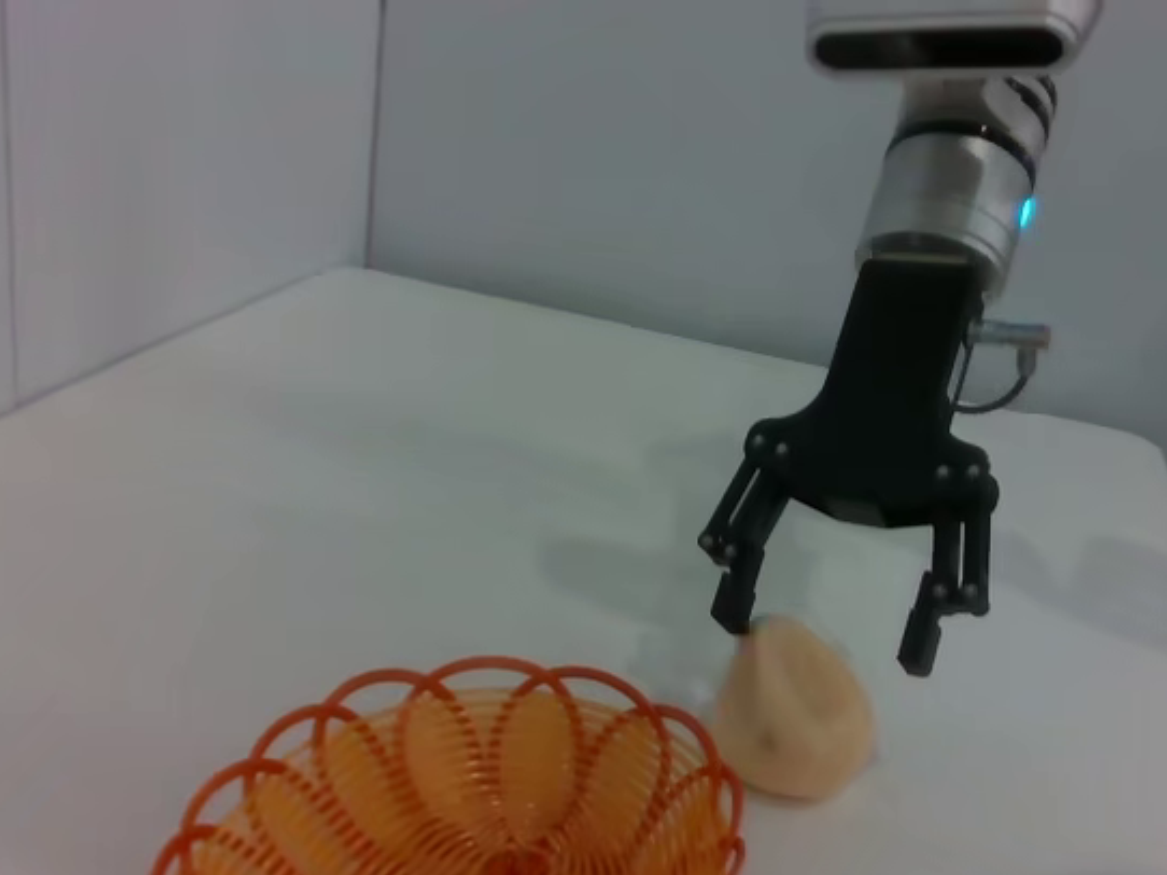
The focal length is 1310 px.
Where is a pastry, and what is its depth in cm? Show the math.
Location: (795, 707)
Edge pixels: (731, 657), (852, 779)
Size in the image = √((852 - 731)² + (779 - 657)²) = 172 px
Physical size ≈ 6.0 cm
Distance from the camera = focal length × physical size / size in the image = 1310 × 6.0 / 172 = 45.7 cm
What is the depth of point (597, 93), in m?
0.882
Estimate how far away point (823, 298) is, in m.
0.905
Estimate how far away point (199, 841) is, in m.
0.317
